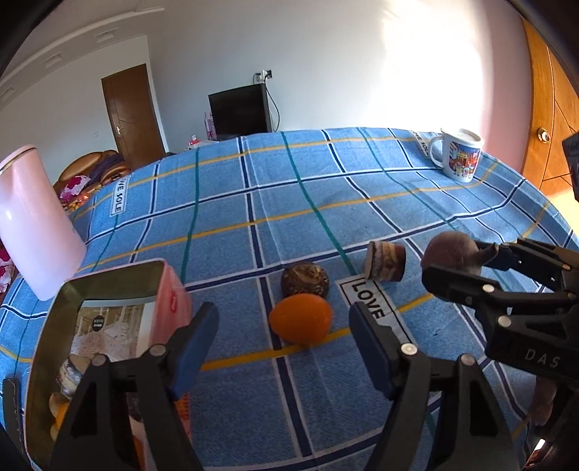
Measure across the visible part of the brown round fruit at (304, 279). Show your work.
True size ≈ 3.7 cm
Edge pixels: (281, 279), (329, 280)
Apparent size = sqrt((329 - 281)^2 + (280 - 279)^2) = 48 px
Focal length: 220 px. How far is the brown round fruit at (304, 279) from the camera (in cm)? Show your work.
Distance = focal length * true size / apparent size = 220 * 3.7 / 48 = 17.0 cm
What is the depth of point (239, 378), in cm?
12.6
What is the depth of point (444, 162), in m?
0.338
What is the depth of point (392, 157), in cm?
35.8
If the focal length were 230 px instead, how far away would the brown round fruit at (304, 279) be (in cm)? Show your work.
Distance = focal length * true size / apparent size = 230 * 3.7 / 48 = 17.7 cm
